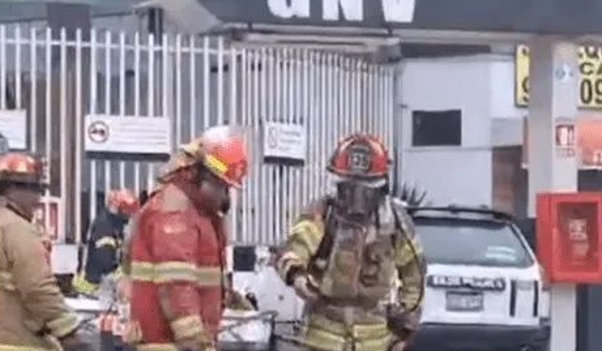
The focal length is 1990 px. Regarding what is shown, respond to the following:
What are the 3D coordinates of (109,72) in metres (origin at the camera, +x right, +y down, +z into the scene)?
(-2.12, -1.14, 21.90)

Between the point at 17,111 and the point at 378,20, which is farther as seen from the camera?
the point at 17,111

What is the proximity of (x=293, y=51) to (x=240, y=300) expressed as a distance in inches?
432

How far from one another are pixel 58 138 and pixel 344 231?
1240cm

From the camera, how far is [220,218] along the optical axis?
8.83 metres

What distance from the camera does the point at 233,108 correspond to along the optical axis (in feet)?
72.7

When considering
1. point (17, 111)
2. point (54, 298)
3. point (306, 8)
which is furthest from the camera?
point (17, 111)

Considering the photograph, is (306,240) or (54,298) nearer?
(54,298)

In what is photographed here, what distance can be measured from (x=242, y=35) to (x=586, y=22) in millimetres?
2977

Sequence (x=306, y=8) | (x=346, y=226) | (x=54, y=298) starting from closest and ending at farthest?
1. (x=54, y=298)
2. (x=346, y=226)
3. (x=306, y=8)

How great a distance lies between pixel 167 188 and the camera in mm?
8750

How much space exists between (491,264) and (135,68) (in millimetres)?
7277

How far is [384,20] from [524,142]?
13.0 meters

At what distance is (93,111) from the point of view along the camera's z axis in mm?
21746

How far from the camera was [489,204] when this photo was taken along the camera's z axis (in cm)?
2983

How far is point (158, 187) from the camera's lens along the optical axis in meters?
8.88

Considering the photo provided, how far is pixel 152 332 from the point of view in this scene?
8.71m

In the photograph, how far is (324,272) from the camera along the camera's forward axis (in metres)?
9.93

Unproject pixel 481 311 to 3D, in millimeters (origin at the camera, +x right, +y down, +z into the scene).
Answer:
(1412, 1064, 15561)

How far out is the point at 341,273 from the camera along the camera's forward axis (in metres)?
9.89

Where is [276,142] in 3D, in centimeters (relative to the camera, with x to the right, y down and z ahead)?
(-28, -36, 2215)

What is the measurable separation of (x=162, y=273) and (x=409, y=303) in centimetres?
199

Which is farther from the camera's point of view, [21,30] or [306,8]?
[21,30]
